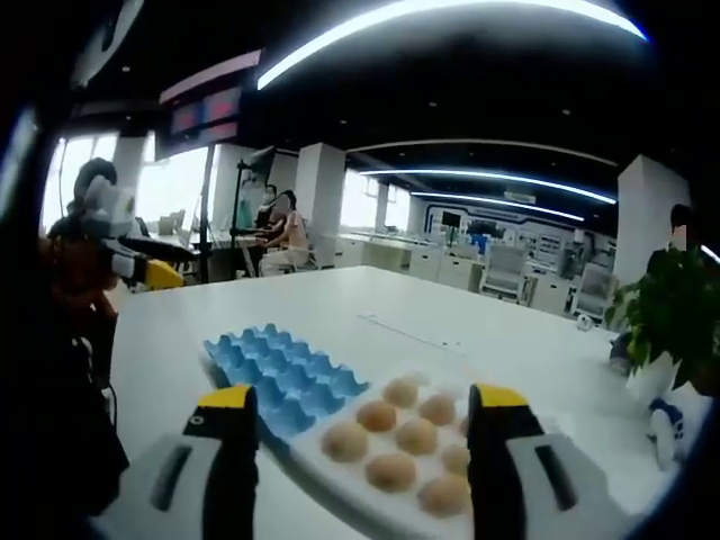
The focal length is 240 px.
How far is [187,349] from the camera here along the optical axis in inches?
12.49

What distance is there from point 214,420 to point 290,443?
14.6 cm

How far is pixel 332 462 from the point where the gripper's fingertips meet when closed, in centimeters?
11.8

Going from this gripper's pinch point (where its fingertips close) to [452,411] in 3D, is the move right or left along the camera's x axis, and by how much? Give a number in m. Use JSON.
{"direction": "right", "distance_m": 0.086}

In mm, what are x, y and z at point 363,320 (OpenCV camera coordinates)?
(2, 101, 570)

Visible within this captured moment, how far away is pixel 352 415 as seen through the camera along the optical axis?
0.728 ft

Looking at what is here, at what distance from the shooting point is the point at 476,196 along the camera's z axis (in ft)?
18.373

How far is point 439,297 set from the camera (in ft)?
2.774

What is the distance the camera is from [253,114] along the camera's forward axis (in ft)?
9.277

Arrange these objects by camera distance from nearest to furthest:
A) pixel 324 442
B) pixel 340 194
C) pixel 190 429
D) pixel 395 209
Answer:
pixel 190 429 → pixel 324 442 → pixel 340 194 → pixel 395 209

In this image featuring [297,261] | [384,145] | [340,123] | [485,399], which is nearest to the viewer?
[485,399]

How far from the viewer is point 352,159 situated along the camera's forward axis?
197.38 inches

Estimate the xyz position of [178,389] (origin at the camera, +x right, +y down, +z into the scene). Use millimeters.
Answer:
(-252, 152, 222)

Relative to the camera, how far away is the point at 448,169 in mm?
4463

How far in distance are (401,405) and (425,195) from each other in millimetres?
6632

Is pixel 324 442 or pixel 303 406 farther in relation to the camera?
pixel 303 406

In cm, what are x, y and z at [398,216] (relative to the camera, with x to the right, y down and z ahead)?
(96.8, -168.8, 621.1)

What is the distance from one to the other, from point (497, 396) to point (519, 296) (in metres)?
2.517

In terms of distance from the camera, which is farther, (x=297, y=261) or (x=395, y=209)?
(x=395, y=209)

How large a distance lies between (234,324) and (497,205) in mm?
6987

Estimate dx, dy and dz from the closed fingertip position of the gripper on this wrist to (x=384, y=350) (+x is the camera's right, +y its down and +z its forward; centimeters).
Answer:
(2.9, 8.1, 30.7)

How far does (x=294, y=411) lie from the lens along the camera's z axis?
0.222 meters

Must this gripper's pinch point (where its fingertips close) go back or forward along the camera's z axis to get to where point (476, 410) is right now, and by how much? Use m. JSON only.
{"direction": "back", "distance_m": 0.044}

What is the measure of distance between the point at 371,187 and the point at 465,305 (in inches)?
224.13

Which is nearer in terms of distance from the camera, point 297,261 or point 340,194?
point 297,261

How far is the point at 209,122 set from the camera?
56.9 centimetres

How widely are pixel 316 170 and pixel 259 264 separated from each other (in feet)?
8.338
